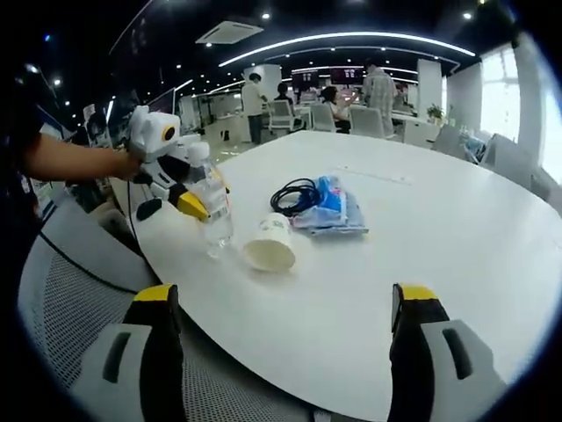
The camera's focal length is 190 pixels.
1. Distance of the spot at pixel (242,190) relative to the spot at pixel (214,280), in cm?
30.7 cm
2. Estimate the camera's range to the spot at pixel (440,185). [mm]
451 mm
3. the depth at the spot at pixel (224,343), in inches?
7.0 in
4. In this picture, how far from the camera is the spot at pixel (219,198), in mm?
251 mm
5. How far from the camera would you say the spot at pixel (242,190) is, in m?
0.523 m
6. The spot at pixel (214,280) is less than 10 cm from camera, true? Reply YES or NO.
NO
